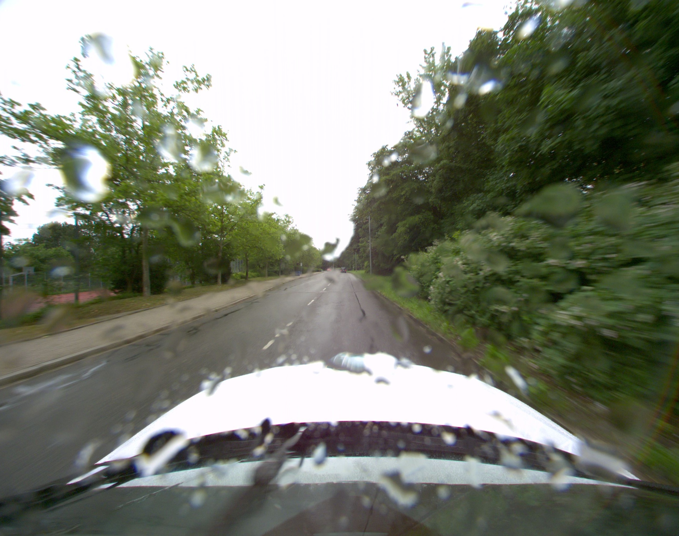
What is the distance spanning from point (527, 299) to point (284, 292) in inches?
567

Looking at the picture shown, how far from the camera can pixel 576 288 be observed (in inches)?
134

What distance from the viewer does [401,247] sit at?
21.1 m

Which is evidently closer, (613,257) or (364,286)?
(613,257)

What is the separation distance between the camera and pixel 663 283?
2.51 metres

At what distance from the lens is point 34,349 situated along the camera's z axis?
5.00m

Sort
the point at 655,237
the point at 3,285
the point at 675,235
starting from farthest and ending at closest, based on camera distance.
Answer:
the point at 3,285 → the point at 655,237 → the point at 675,235

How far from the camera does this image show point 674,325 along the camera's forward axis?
81.6 inches

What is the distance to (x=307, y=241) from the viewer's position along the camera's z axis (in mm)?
72409

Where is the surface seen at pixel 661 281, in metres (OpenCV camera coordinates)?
(3.17, 0.15, 2.53)

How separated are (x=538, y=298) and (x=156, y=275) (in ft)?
59.6

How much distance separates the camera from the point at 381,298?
12.6 meters

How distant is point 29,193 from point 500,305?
19860 millimetres

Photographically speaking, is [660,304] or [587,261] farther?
[587,261]

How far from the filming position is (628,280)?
2.75 metres

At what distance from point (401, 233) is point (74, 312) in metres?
17.2

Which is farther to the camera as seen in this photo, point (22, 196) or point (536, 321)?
point (22, 196)

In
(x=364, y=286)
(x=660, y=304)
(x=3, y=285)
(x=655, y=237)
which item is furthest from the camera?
(x=364, y=286)

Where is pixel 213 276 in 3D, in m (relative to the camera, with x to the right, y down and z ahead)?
(-13.51, 1.04, 26.17)

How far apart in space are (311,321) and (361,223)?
3128cm

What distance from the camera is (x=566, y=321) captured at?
271cm

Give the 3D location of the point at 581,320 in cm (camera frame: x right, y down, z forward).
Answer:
(233, 53, 250)

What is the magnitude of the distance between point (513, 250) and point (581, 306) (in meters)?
1.99
